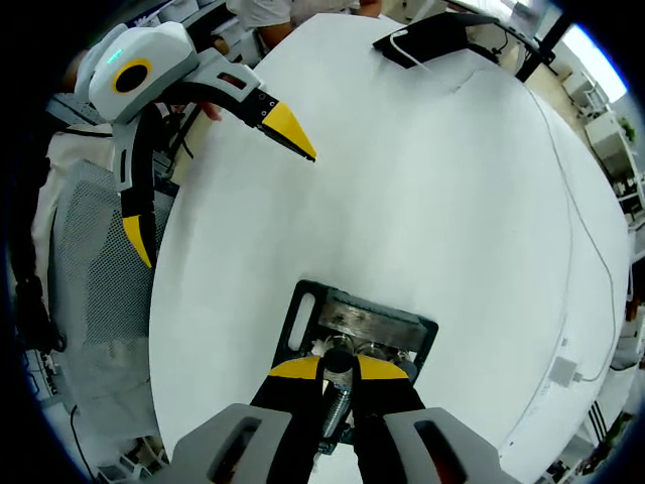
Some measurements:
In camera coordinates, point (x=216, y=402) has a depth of 18.2 centimeters.
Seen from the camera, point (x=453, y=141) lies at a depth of 19.0 centimeters.
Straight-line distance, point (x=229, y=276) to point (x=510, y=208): 31.8 centimeters.
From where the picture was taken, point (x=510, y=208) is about 18.2 centimeters away.
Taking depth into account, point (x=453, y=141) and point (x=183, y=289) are 34.4 centimeters apart.
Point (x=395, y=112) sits 19.5 centimeters from the camera.
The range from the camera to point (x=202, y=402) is 18.3 centimeters.
